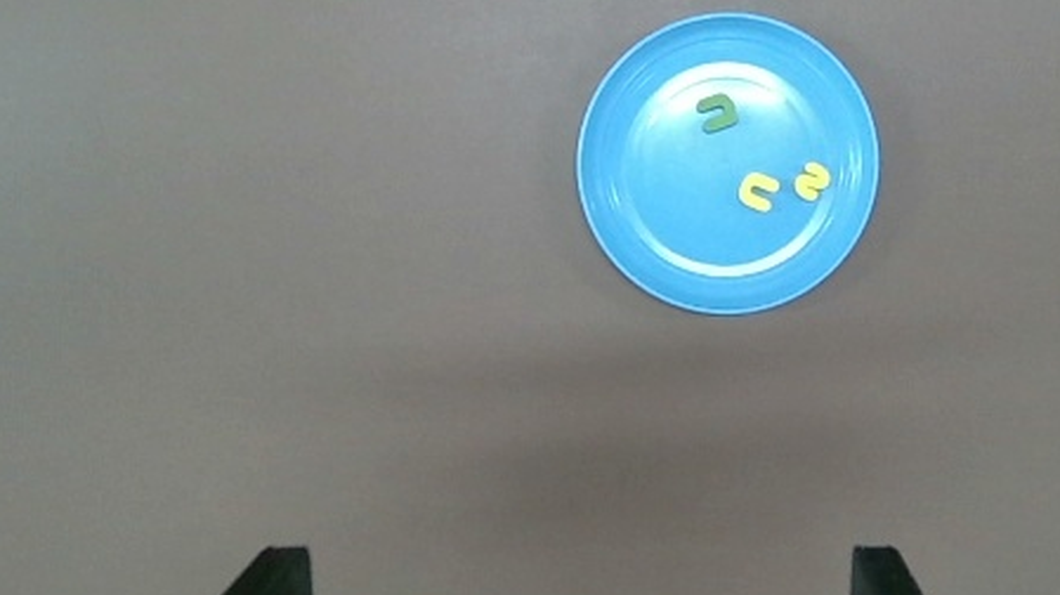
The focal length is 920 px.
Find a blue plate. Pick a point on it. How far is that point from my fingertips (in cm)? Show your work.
Where the fingertips would meet: pixel (585, 566), depth ≈ 16.4 cm
Blue plate: pixel (725, 149), depth ≈ 61.5 cm
Ahead = object depth − fingertip depth = 61.5 − 16.4 = 45.1 cm
Right of the fingertips ≈ 6.6 cm
Down from the fingertips ≈ -11.0 cm
Straight-line distance = √(ahead² + right² + down²) = √(45.1² + 6.6² + (-11.0)²) = 46.9 cm
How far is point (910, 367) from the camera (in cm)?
63.4
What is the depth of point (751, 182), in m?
0.61
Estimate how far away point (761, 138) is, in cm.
61.4
